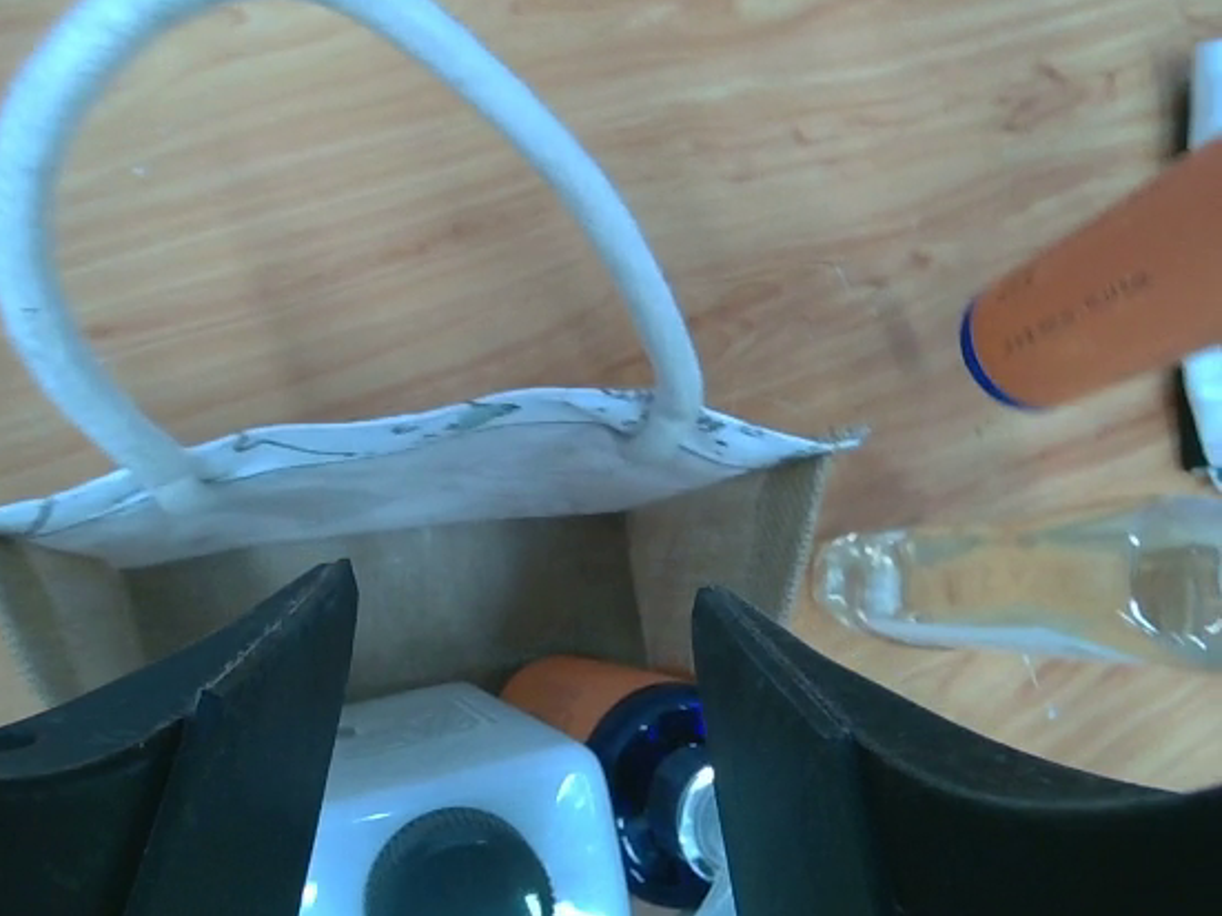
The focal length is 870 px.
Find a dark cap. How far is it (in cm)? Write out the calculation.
Pixel: (446, 877)
Edges: (364, 908), (553, 908)
Span in the image = 553 - 364 = 189 px
Real span ≈ 3.5 cm
Distance from the camera = focal length · real span / span in the image = 870 · 3.5 / 189 = 16.1 cm
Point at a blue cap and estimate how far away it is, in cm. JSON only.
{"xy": [628, 721], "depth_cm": 22.3}
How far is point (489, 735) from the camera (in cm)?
21.2
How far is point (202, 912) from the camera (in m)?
0.082
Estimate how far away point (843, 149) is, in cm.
41.5
